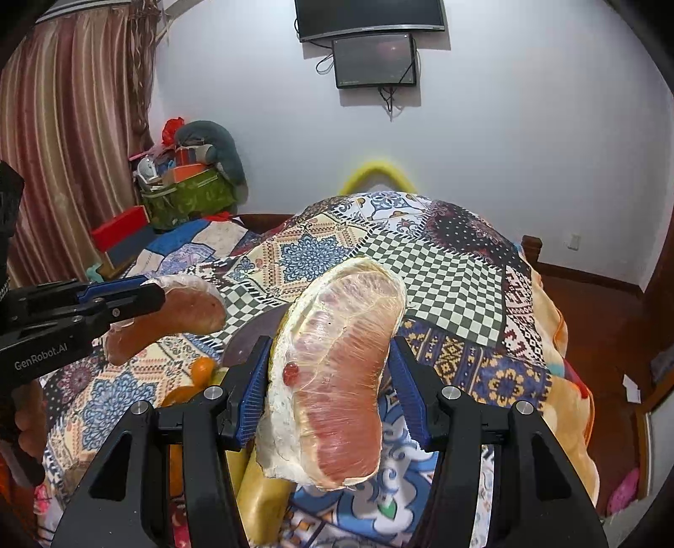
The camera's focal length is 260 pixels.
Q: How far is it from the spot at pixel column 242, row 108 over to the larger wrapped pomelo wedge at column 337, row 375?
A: About 67.5 inches.
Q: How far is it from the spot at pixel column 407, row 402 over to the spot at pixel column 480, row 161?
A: About 53.9 inches.
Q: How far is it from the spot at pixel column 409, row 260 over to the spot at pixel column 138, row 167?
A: About 76.2 inches.
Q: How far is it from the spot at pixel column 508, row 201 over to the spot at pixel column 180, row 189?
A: About 71.7 inches.
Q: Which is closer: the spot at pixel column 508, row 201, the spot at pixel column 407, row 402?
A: The spot at pixel column 407, row 402.
